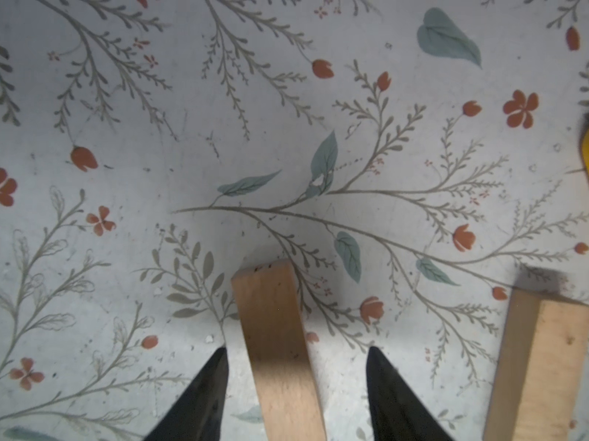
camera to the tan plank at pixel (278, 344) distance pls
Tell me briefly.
10.3 cm, roughly.
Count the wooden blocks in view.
Two
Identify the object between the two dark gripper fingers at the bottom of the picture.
It is a long, light brown wooden block.
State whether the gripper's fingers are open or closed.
Open
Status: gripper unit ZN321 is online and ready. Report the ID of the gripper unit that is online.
ZN321
